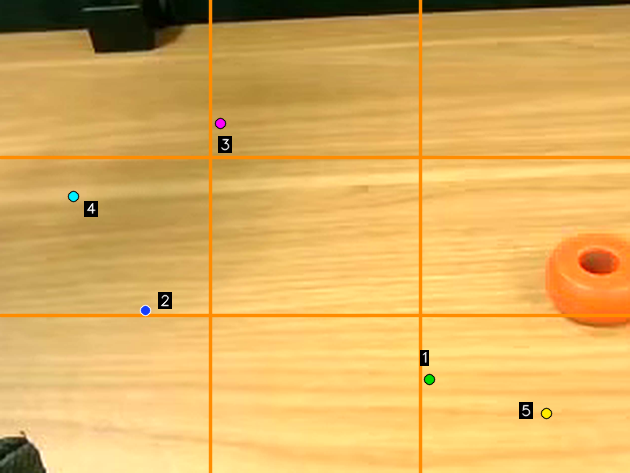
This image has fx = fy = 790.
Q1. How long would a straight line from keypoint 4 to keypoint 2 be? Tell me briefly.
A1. roughly 11.6 cm

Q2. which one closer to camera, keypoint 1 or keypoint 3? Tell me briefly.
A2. Keypoint 1 is the nearer one.

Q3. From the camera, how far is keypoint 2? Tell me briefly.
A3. Its depth is about 35.9 cm.

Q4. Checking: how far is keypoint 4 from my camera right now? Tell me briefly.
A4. Approximately 44.3 cm.

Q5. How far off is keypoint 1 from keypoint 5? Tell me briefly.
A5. Straight line: 4.6 cm.

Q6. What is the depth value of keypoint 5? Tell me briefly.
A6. About 28.2 cm.

